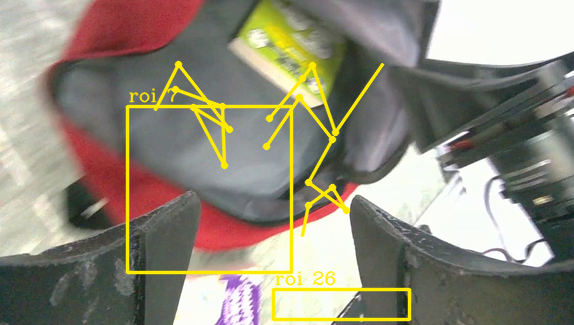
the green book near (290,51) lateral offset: right: 0.8 centimeters
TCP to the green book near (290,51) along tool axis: 27.2 centimeters
